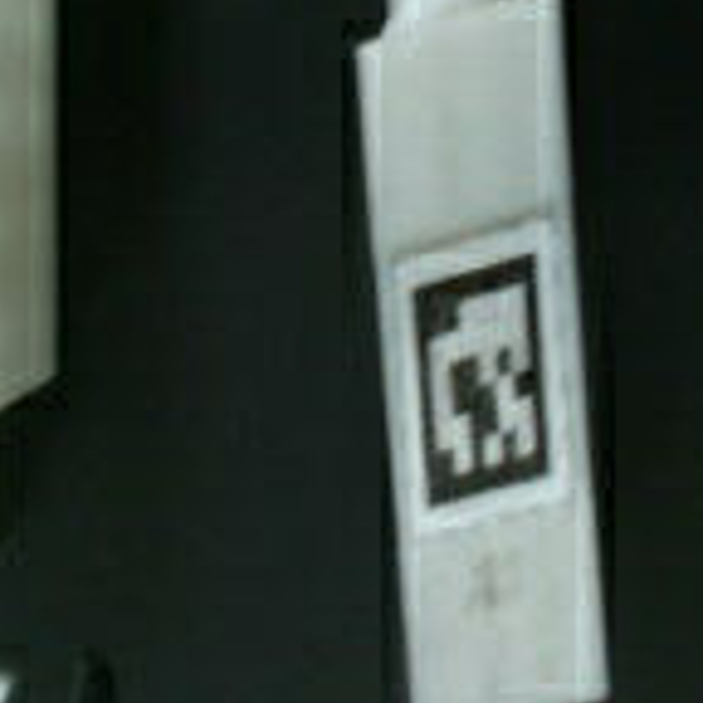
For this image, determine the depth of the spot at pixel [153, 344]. Approximately 153 millimetres
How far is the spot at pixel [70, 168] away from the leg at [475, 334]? Approximately 82 millimetres
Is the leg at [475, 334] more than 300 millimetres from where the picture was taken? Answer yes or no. No
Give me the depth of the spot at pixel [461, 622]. Approximately 122 millimetres
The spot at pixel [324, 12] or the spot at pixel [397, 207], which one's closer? The spot at pixel [397, 207]
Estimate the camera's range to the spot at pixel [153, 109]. Approximately 150 millimetres
